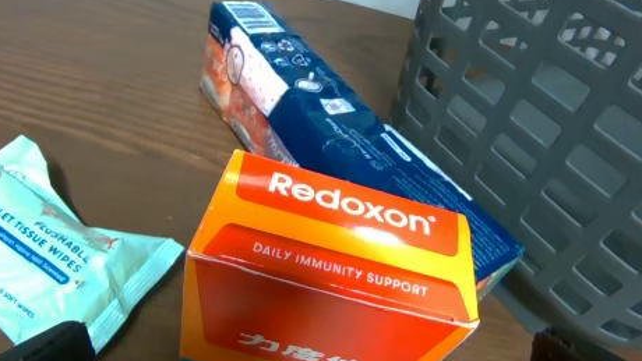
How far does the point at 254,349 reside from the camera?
12.3cm

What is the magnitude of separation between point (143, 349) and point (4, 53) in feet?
0.91

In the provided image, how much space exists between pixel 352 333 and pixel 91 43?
0.38 m

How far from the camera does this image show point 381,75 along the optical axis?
46.8 centimetres

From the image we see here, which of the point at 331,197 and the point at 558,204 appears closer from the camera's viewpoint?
the point at 331,197

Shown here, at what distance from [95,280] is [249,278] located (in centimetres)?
13.1

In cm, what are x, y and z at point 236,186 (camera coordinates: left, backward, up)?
(2.1, -11.3, -0.1)

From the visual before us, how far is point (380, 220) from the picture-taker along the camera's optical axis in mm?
116

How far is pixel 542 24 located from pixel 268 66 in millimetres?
158

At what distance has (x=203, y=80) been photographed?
14.36 inches

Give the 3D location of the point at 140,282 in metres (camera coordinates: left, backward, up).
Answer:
(0.087, -0.215, -0.049)

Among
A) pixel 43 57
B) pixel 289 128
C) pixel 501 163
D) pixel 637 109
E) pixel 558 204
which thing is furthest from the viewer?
pixel 43 57

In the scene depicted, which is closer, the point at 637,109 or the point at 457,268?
the point at 457,268

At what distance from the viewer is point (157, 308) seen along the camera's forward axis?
0.770 ft

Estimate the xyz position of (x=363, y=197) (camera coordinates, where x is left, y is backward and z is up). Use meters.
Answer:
(-0.011, -0.120, -0.004)

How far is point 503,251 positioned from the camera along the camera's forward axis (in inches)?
8.65

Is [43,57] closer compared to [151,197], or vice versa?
[151,197]

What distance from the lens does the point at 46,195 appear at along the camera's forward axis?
232 mm

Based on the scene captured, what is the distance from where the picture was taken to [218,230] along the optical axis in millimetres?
103

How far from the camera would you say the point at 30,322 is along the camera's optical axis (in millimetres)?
187

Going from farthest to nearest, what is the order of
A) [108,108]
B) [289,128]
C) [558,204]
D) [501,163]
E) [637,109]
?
[108,108] > [289,128] > [501,163] > [558,204] > [637,109]

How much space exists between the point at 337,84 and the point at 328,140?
0.06 m

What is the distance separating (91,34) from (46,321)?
293 millimetres
